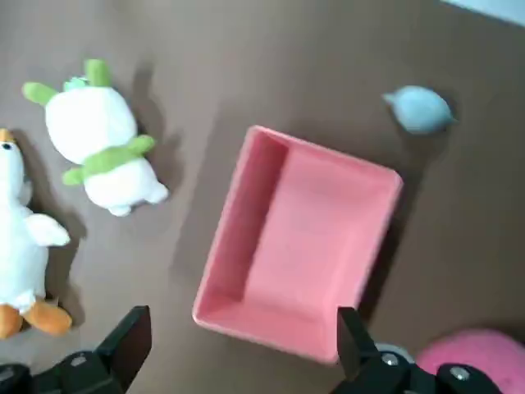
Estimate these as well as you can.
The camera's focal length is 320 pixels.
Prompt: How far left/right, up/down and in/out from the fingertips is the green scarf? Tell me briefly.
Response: You'd move 22.8 centimetres to the left, 7.8 centimetres up and 34.5 centimetres forward.

